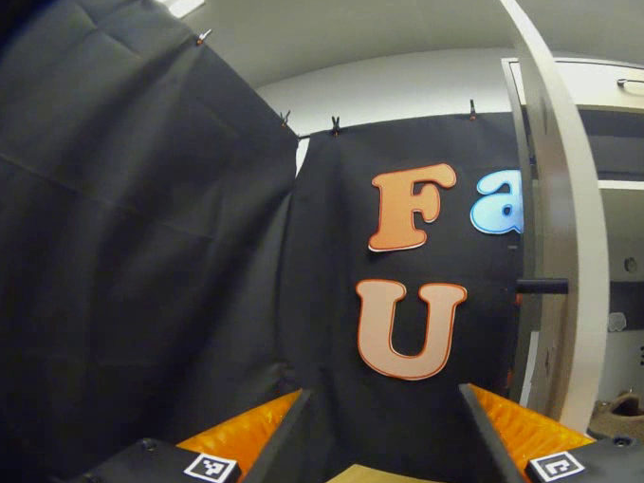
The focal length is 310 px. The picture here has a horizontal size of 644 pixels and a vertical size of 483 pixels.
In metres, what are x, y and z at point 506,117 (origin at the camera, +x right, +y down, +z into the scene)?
(0.636, -0.530, 0.863)

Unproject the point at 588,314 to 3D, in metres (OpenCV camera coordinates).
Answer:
(0.112, 0.036, 0.089)

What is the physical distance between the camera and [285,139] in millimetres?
1080

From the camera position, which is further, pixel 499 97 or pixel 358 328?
pixel 499 97

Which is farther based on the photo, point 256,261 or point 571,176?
point 256,261

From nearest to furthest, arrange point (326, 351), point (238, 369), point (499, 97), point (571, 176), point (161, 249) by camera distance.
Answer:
1. point (571, 176)
2. point (161, 249)
3. point (238, 369)
4. point (326, 351)
5. point (499, 97)

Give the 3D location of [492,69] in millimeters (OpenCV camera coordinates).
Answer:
(1088, -1389, 1531)

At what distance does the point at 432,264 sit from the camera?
0.81 meters

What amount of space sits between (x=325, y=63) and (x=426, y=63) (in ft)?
3.36

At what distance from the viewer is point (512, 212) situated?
0.72 metres

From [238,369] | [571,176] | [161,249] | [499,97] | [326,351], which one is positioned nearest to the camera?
[571,176]

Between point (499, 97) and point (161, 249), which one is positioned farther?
point (499, 97)

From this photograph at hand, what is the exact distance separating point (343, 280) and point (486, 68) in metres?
1.93

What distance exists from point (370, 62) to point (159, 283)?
2.51 metres

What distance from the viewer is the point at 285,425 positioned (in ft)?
0.34

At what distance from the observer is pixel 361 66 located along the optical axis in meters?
2.17

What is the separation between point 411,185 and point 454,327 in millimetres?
516

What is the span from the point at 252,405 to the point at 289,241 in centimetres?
57.2

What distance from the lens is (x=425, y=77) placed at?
1.80 metres

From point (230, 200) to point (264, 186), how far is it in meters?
0.17

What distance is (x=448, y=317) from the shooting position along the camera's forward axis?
2.406ft

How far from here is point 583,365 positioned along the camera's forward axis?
0.271ft

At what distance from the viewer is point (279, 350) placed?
851 mm
